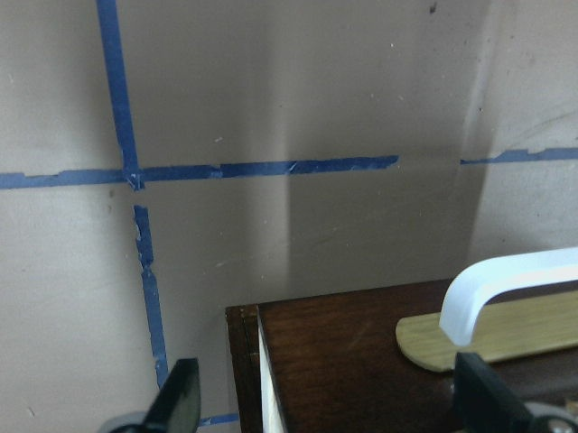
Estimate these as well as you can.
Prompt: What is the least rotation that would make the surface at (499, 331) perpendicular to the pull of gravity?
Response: Around 84 deg.

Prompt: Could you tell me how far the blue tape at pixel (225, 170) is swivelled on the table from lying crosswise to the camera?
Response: Around 1 deg.

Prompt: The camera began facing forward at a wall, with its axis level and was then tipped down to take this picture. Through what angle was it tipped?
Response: Around 62 deg.

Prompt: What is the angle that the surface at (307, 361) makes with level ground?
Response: Around 90 deg.

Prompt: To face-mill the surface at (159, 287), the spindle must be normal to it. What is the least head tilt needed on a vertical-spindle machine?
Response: Around 0 deg.

